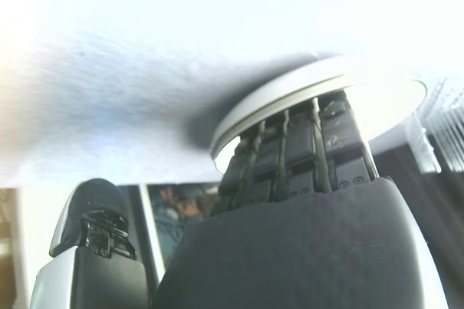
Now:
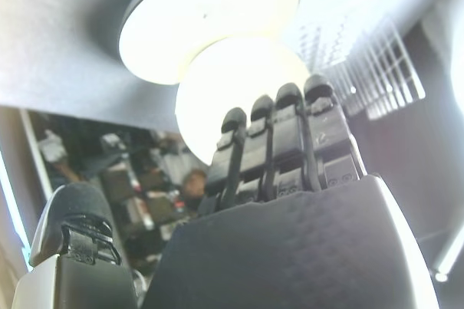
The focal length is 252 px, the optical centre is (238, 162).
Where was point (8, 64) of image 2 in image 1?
[121, 162]
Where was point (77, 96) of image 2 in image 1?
[178, 171]
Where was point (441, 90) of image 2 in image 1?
out of view
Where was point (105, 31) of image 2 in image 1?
[203, 130]
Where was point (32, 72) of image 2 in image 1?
[141, 164]
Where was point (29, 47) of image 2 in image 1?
[138, 150]
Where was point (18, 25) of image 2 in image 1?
[128, 140]
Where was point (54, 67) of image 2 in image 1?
[159, 158]
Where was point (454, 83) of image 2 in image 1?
out of view
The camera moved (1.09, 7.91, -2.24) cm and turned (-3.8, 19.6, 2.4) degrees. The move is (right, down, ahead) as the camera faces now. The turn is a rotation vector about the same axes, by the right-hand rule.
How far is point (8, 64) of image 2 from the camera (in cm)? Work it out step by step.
In image 1: (121, 162)
Lens distortion: small
Corrected for the turn = (121, 162) rotated by (3.8, -19.6, -2.4) degrees = (-10, 151)
Disparity in y = 151 − 64 = 87 px
Pixels from centre = 151 − 162 = -11 px
Depth = (focal length × move down − pixels from centre × move ahead) / disparity = (252 × 7.91 − (-11) × (-2.24)) / 87 = (1993.32 − 24.64) / 87 = 1968.68 / 87 = 22.6 cm
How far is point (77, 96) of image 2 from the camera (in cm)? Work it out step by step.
In image 1: (178, 171)
Lens distortion: small
Corrected for the turn = (178, 171) rotated by (3.8, -19.6, -2.4) degrees = (75, 159)
Disparity in y = 159 − 96 = 63 px
Pixels from centre = 159 − 162 = -3 px
Depth = (focal length × move down − pixels from centre × move ahead) / disparity = (252 × 7.91 − (-3) × (-2.24)) / 63 = (1993.32 − 6.72) / 63 = 1986.6 / 63 = 31.5 cm
